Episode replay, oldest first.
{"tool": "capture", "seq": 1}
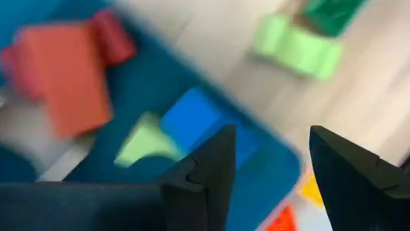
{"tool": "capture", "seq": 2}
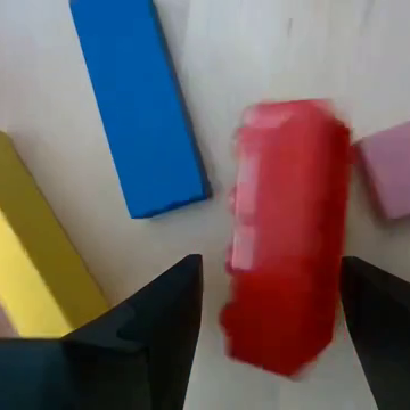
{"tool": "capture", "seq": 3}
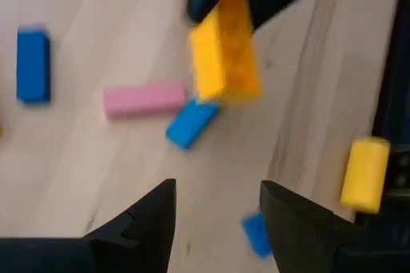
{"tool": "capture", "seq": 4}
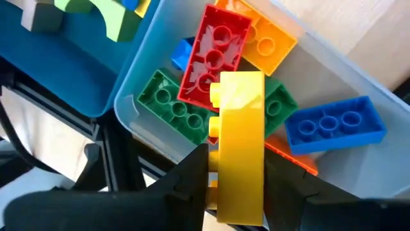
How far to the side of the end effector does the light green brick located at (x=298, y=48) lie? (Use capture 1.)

3.2 centimeters to the right.

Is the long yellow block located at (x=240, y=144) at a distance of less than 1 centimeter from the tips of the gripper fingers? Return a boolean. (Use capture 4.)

False

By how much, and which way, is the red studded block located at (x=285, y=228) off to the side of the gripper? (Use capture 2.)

0.4 centimeters to the right.

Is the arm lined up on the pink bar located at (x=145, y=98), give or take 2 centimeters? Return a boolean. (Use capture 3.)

False

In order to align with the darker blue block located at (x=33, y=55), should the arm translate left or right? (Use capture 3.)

Left.

